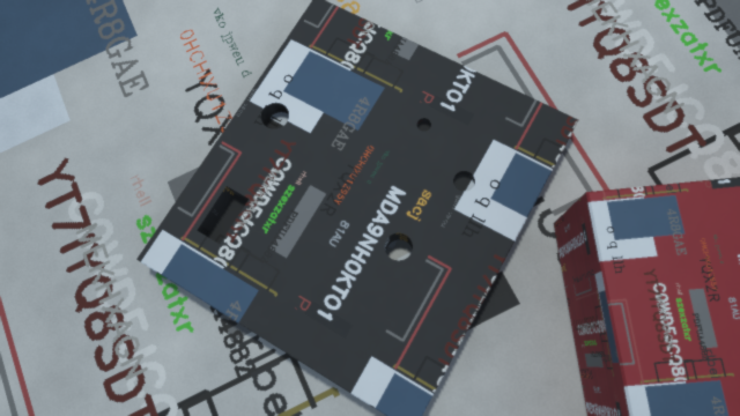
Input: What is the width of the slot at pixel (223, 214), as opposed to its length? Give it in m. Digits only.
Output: 0.013
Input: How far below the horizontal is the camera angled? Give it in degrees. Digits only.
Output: 74
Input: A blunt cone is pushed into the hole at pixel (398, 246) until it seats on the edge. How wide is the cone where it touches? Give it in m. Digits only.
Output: 0.012
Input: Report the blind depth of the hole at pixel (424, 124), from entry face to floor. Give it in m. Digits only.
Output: 0.005
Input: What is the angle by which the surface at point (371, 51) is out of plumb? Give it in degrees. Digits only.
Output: 90
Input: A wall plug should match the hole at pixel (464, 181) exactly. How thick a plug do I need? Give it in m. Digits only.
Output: 0.010
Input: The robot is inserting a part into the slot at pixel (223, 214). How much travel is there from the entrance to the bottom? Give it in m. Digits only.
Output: 0.012
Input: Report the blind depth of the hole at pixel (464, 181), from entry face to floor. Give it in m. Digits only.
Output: 0.005
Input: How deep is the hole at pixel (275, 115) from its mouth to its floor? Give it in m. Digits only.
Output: 0.011
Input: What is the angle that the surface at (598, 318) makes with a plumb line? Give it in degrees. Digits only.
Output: 0
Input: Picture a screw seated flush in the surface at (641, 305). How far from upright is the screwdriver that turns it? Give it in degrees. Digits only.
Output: 0
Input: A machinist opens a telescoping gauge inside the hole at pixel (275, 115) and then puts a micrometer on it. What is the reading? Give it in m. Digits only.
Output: 0.014
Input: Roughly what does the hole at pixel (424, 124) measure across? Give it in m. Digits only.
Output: 0.007
